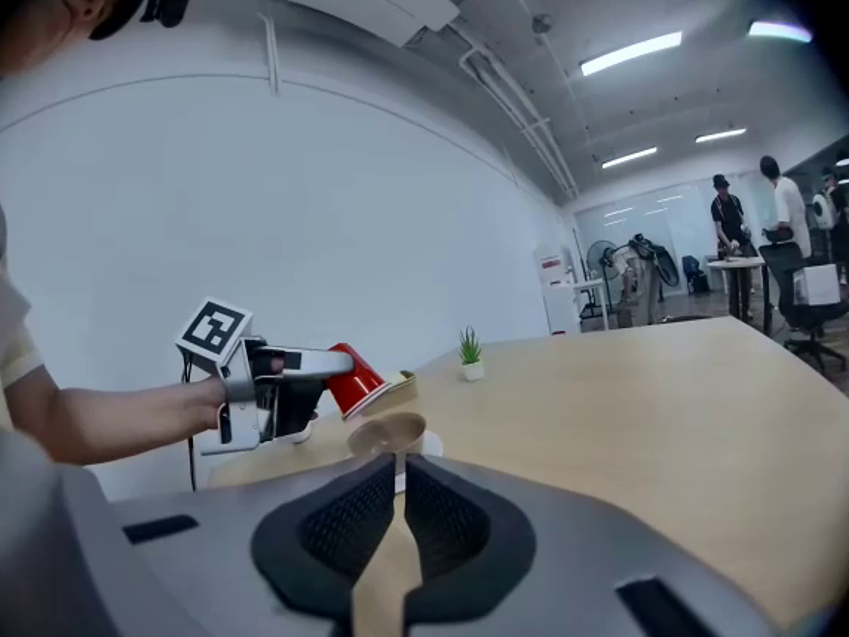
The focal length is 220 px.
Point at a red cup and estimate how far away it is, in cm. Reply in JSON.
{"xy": [352, 391], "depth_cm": 23.8}
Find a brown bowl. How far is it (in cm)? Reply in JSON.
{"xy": [398, 432], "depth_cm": 34.6}
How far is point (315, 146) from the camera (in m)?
0.678
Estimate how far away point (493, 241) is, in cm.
150.3
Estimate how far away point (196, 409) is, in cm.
18.5
